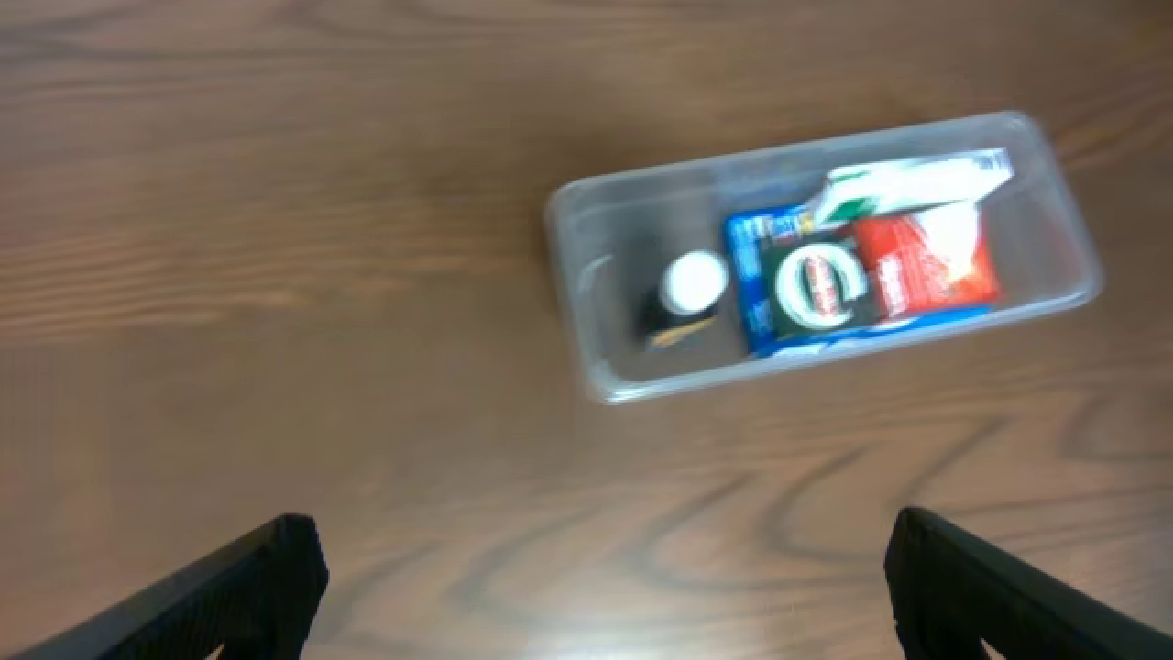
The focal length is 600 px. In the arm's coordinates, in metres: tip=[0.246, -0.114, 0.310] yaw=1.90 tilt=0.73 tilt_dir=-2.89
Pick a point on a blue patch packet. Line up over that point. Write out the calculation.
Blue patch packet: pixel (763, 228)
Going straight down, the gripper lands at: (557, 505)
Error right in the image ≈ 0.141 m
Error up in the image ≈ 0.191 m
Image right, in the arm's axes = (cos(yaw), sin(yaw)) = (cos(1.90), sin(1.90)) = (-0.323, 0.946)
Image up, in the arm's axes = (-sin(yaw), cos(yaw)) = (-0.946, -0.323)
Move = error right · image right + error up · image up = 0.141 · (-0.323, 0.946) + 0.191 · (-0.946, -0.323) = (-0.226, 0.072) m
New position = tip + move = (0.246, -0.114) + (-0.226, 0.072) = (0.020, -0.042) m
Length of the move = √((-0.226)² + 0.072²) = 0.237 m
Lined up before the move (within 0.02 m)? 0.237 ≥ 0.02, so no
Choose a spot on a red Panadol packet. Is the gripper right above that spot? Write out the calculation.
Red Panadol packet: pixel (922, 248)
Going straight down, the gripper lands at: (557, 505)
Error right in the image ≈ 0.235 m
Error up in the image ≈ 0.164 m
Image right, in the arm's axes = (cos(yaw), sin(yaw)) = (cos(1.90), sin(1.90)) = (-0.323, 0.946)
Image up, in the arm's axes = (-sin(yaw), cos(yaw)) = (-0.946, -0.323)
Move = error right · image right + error up · image up = 0.235 · (-0.323, 0.946) + 0.164 · (-0.946, -0.323) = (-0.231, 0.169) m
New position = tip + move = (0.246, -0.114) + (-0.231, 0.169) = (0.015, 0.055) m
Length of the move = √((-0.231)² + 0.169²) = 0.286 m
Lined up (within 0.02 m)? 0.286 ≥ 0.02, so no
